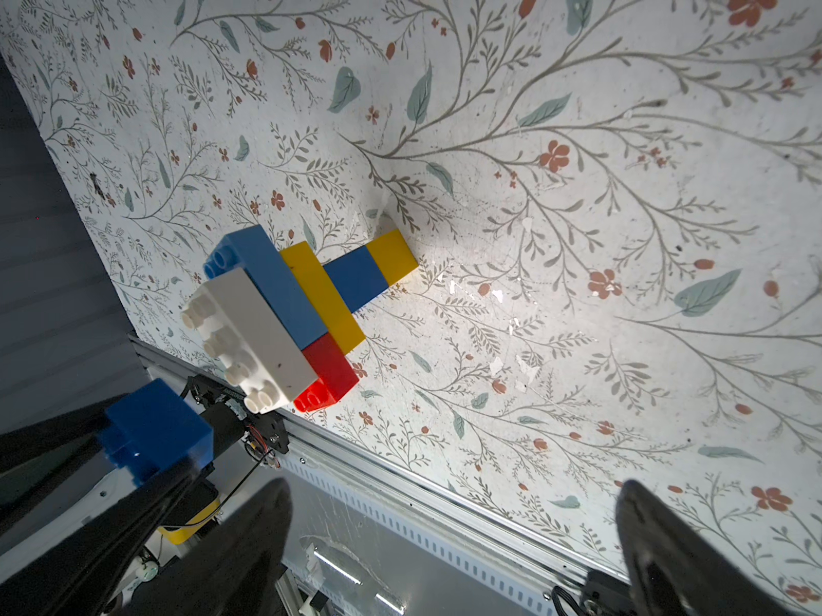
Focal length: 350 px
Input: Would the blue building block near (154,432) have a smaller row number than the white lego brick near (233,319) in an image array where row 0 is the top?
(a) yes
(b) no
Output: b
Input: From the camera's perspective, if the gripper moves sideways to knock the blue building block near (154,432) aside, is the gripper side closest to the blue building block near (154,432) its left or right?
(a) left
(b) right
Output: a
